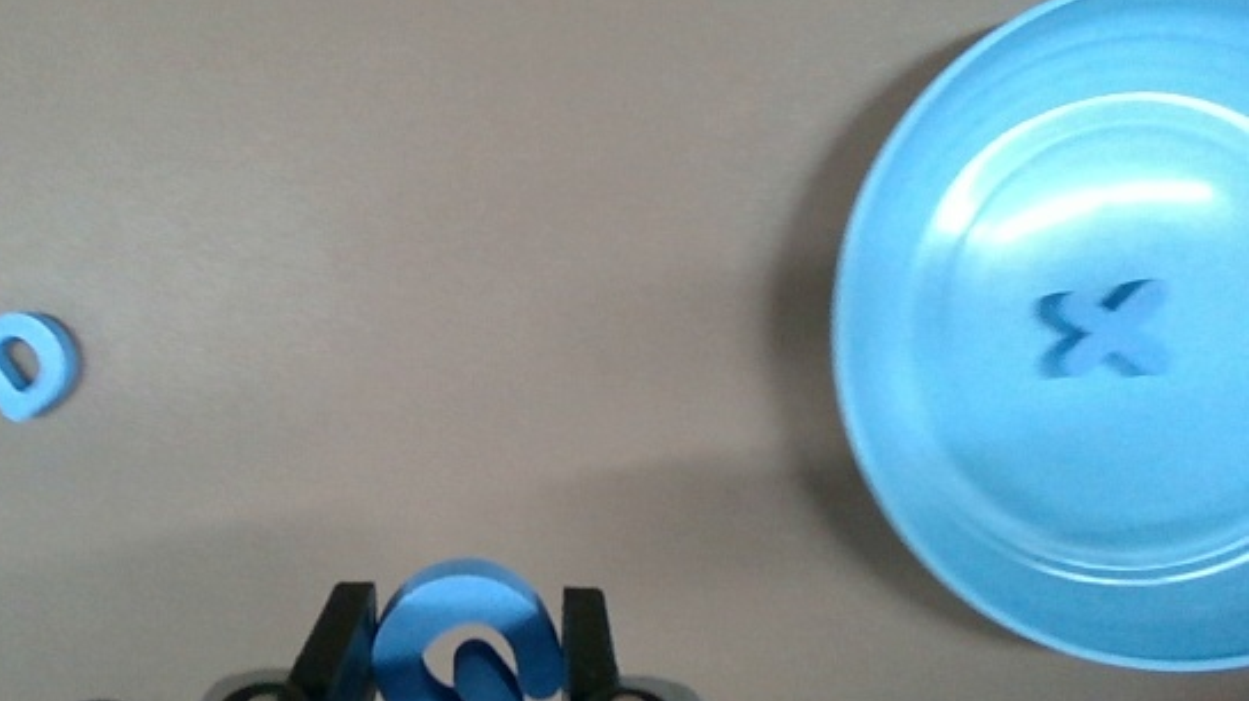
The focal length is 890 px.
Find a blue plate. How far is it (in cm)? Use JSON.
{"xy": [1043, 314], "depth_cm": 26.9}
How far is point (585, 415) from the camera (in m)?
0.280
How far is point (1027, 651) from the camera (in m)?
0.279
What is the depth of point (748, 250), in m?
0.276
